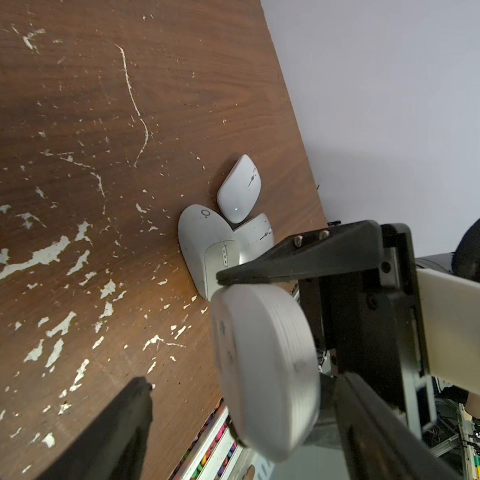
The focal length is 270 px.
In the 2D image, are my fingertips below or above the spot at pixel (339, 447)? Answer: above
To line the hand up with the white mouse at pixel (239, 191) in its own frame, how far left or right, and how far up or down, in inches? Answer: right: 0.1 inches, down: 1.0 inches
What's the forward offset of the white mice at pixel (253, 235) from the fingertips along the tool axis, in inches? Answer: about 10.9 inches
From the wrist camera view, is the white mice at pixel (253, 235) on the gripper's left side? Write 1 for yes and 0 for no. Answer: 0
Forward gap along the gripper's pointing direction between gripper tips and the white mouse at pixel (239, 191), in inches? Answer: about 11.6 inches
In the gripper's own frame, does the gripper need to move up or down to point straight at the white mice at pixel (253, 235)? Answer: down
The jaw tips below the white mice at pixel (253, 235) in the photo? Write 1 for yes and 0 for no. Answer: 1
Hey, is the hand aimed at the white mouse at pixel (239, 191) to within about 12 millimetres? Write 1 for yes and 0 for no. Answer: 0
